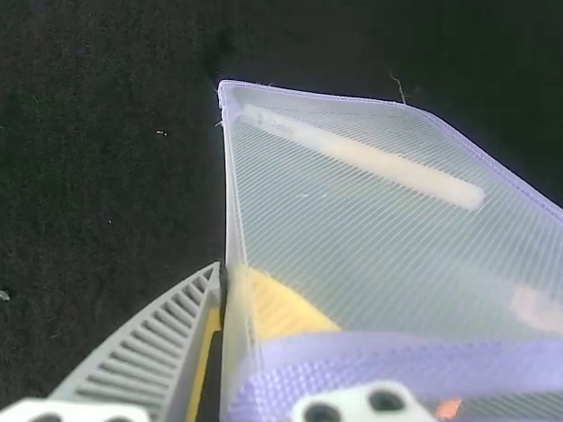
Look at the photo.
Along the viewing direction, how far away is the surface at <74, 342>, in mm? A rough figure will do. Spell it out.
two hundred fifty-three millimetres

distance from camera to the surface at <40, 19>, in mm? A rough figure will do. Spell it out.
two hundred twenty-seven millimetres

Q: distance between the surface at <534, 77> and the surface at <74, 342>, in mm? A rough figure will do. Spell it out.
three hundred thirty-four millimetres

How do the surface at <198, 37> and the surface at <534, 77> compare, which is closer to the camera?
the surface at <198, 37>

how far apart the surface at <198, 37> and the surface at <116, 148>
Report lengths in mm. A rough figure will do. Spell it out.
eighty millimetres

